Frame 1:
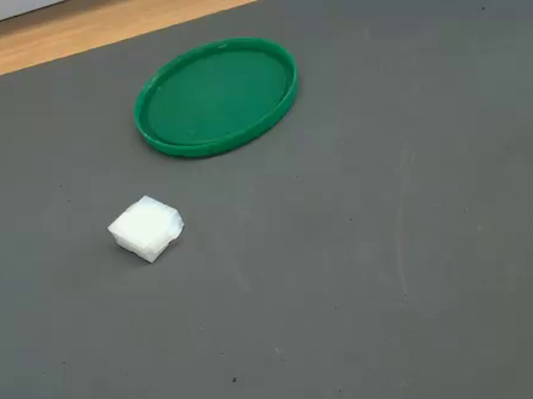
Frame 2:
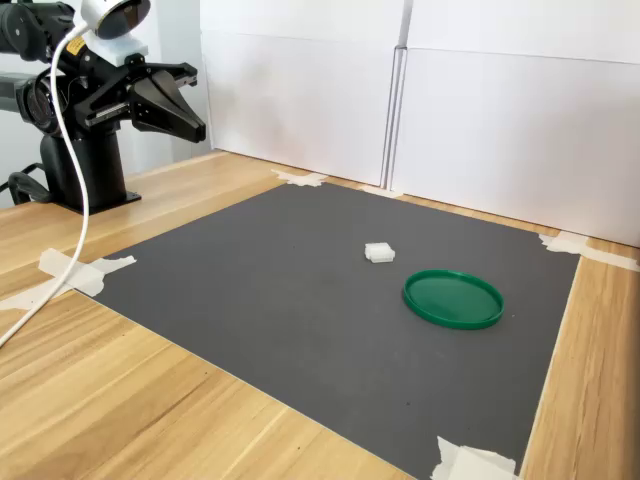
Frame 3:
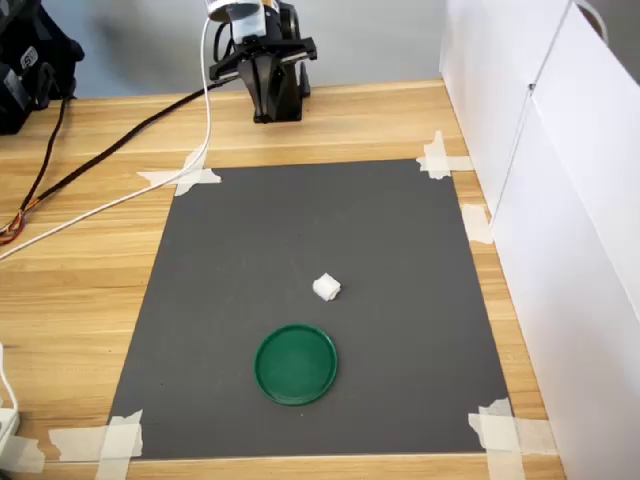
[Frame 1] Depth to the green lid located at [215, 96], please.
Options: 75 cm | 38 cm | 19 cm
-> 38 cm
